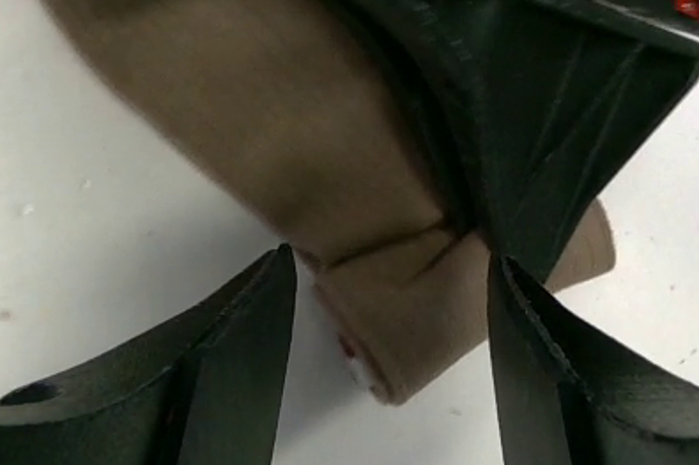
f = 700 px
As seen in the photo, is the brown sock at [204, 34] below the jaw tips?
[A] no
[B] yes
[A] no
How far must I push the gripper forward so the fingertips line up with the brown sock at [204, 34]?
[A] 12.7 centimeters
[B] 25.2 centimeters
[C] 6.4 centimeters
[C] 6.4 centimeters
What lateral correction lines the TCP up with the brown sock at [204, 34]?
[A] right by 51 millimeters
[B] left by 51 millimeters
[B] left by 51 millimeters
